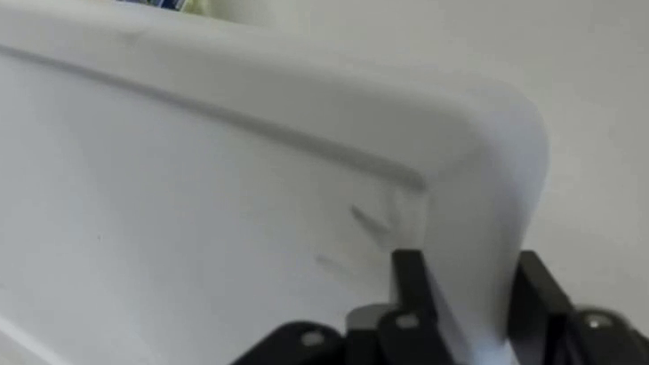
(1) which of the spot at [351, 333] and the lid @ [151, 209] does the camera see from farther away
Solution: the lid @ [151, 209]
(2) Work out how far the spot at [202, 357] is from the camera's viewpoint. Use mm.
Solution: 231 mm
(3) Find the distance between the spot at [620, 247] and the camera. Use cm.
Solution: 20.7 cm
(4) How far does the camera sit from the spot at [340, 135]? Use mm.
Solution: 162 mm
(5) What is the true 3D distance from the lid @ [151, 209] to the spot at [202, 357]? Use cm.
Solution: 5.7 cm
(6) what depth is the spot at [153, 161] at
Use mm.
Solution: 207 mm
